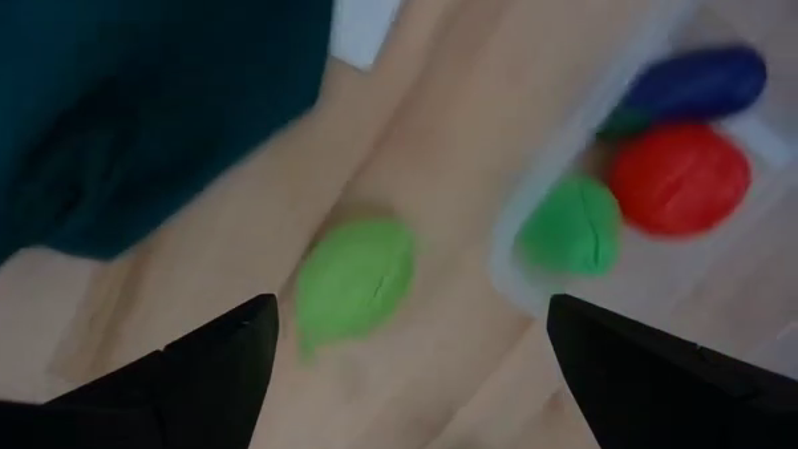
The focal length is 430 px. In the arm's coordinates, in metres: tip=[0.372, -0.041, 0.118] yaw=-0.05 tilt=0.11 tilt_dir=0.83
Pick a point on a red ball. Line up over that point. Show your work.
Red ball: at (681, 170)
Spot straight below the gripper: (380, 218)
Error right in the image ~ 0.125 m
Error up in the image ~ 0.028 m
Image right, in the arm's axes = (cos(yaw), sin(yaw)) = (cos(-0.05), sin(-0.05)) = (0.999, -0.050)
Image up, in the arm's axes = (-sin(yaw), cos(yaw)) = (0.050, 0.999)
Move = error right * image right + error up * image up = 0.125 * (0.999, -0.050) + 0.028 * (0.050, 0.999) = (0.126, 0.022) m
New position = tip + move = (0.372, -0.041) + (0.126, 0.022) = (0.498, -0.019) m
Length of the move = sqrt(0.126**2 + 0.022**2) = 0.128 m
Already lined up (within 0.02 m)? 0.128 >= 0.02, so no
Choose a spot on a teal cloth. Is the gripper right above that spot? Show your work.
Teal cloth: at (117, 94)
Spot straight below the gripper: (380, 218)
Error right in the image ~ -0.110 m
Error up in the image ~ 0.062 m
Image right, in the arm's axes = (cos(yaw), sin(yaw)) = (cos(-0.05), sin(-0.05)) = (0.999, -0.050)
Image up, in the arm's axes = (-sin(yaw), cos(yaw)) = (0.050, 0.999)
Move = error right * image right + error up * image up = -0.110 * (0.999, -0.050) + 0.062 * (0.050, 0.999) = (-0.107, 0.067) m
New position = tip + move = (0.372, -0.041) + (-0.107, 0.067) = (0.265, 0.026) m
Length of the move = sqrt((-0.107)**2 + 0.067**2) = 0.126 m
Lined up (within 0.02 m)? 0.126 >= 0.02, so no
